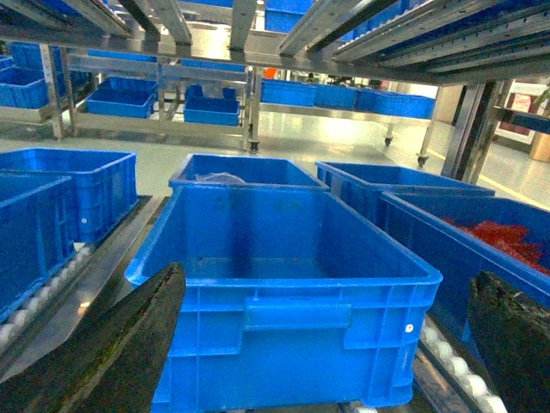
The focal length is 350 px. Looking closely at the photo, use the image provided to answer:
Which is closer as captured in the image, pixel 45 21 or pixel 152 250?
pixel 152 250

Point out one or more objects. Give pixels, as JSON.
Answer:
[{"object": "blue crate", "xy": [284, 285]}]

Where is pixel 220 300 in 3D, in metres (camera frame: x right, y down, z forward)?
(-0.055, 0.081, 0.315)

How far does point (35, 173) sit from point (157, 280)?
0.78 m

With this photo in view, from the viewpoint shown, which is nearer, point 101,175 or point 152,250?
point 152,250

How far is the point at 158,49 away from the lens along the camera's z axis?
996 mm

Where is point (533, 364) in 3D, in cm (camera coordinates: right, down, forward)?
(5.4, 3.3, 7.3)

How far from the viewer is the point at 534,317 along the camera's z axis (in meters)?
0.08

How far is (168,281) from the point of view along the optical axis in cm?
9.0

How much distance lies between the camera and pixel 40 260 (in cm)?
59.4

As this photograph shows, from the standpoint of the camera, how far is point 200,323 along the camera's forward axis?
1.049 ft

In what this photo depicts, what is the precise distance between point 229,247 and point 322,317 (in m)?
0.45

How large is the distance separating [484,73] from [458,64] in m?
0.08

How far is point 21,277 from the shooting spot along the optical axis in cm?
54.5

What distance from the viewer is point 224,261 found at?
0.74m

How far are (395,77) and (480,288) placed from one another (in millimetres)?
1155

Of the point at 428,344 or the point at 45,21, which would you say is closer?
the point at 428,344

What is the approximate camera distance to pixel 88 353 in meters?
0.07
